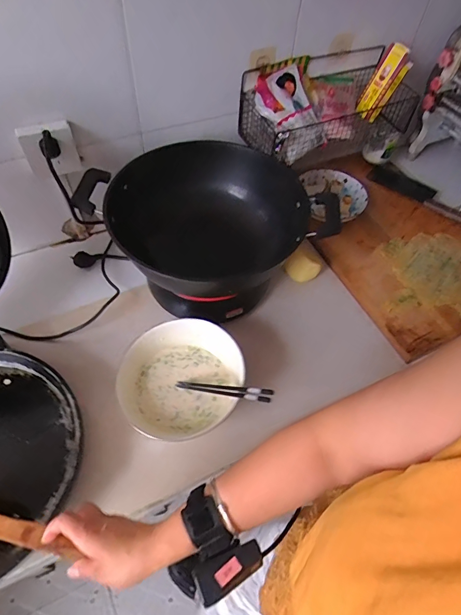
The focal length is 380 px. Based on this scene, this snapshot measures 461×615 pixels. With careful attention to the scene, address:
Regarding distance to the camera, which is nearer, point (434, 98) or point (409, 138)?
point (434, 98)

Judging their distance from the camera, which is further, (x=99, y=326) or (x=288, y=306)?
(x=288, y=306)

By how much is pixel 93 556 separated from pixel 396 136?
1.005 metres

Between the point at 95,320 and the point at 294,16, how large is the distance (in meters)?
0.689

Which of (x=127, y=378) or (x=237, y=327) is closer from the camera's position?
(x=127, y=378)

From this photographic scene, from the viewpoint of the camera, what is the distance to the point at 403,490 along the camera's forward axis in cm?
24.8

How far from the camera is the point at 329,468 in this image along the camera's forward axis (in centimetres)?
37.6

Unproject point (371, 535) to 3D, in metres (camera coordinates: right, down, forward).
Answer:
(0.093, 0.151, 0.252)

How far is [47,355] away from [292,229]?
1.688 ft

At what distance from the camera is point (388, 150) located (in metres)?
0.968

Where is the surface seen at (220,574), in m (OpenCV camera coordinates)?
(-0.010, 0.257, 0.368)

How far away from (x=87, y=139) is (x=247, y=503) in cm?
66.3

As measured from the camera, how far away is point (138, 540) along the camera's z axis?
391 mm

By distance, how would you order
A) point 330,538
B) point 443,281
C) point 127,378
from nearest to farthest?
1. point 330,538
2. point 127,378
3. point 443,281

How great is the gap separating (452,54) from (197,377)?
0.805 meters

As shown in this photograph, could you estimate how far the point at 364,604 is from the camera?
0.230 metres

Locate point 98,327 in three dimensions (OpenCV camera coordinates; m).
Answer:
(-0.256, 0.040, 0.749)

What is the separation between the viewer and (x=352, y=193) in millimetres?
967

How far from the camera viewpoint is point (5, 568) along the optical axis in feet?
1.631

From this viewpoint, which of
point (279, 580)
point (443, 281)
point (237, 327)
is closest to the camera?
point (279, 580)

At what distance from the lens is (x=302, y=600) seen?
0.935 feet

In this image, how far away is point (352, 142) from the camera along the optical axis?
33.82 inches

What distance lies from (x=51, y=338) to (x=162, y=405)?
0.872ft
